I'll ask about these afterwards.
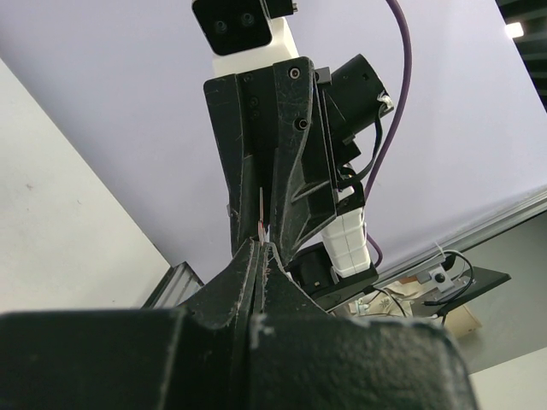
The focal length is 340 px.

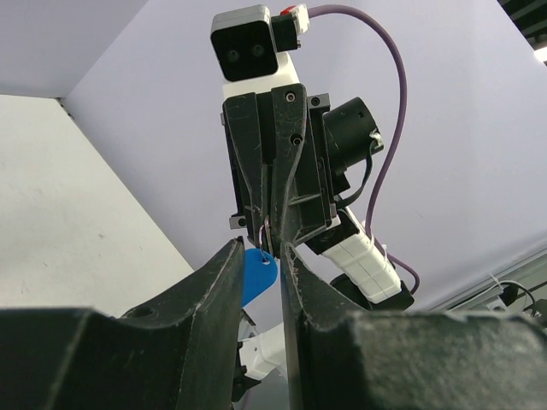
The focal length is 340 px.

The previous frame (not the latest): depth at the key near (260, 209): 18 cm
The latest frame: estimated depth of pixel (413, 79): 75 cm
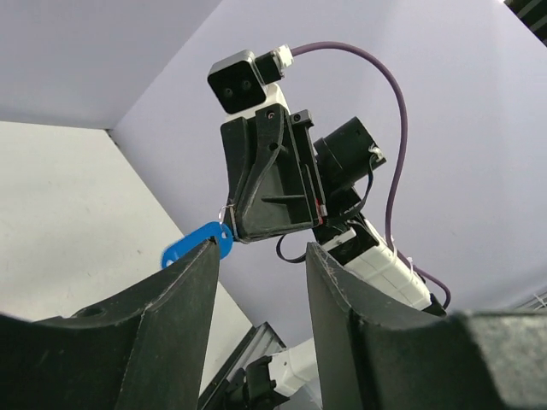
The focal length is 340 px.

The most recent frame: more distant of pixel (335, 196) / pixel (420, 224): pixel (420, 224)
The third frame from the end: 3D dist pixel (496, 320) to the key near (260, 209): 291 cm
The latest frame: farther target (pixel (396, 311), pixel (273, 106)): pixel (273, 106)
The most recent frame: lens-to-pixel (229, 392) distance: 67 cm
